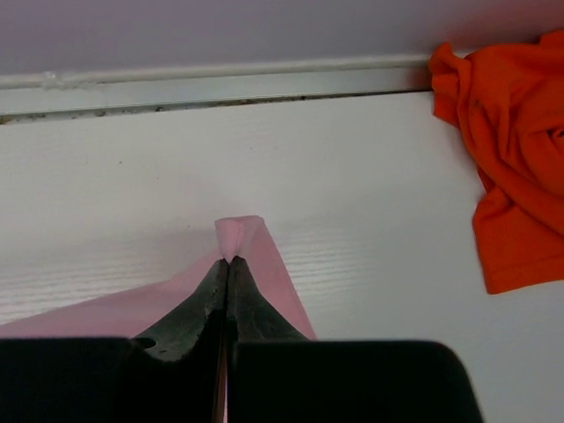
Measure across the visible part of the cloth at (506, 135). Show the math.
Actual span ≈ 18.7 cm
Opposite edges: (496, 46), (524, 286)
Apparent span = √((524 − 496)² + (286 − 46)²) = 242 px
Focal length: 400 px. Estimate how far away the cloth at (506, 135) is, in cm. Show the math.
Distance = focal length × actual span ÷ apparent span = 400 × 18.7 ÷ 242 = 30.9 cm
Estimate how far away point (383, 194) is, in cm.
30.5
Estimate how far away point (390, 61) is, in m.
0.32
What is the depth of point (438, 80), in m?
0.30
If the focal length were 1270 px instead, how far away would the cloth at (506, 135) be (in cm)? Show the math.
Distance = focal length × actual span ÷ apparent span = 1270 × 18.7 ÷ 242 = 98.1 cm
